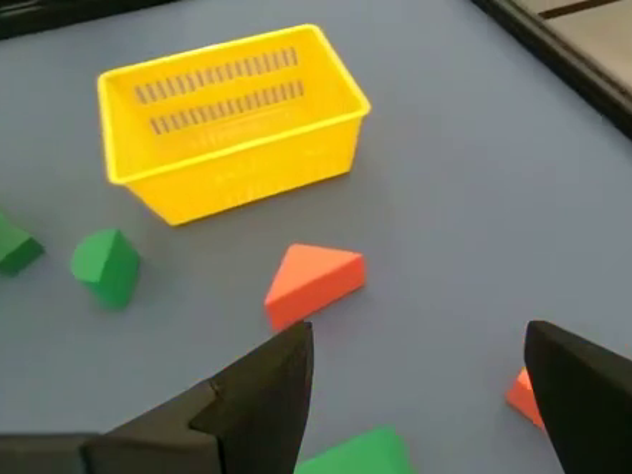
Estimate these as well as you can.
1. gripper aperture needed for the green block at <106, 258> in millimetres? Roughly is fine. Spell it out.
Thirty-eight millimetres
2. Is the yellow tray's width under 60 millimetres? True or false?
False
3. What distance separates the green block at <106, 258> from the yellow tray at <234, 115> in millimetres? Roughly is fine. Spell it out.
One hundred fifty-three millimetres
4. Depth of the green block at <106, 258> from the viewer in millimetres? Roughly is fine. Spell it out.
Two hundred forty-nine millimetres
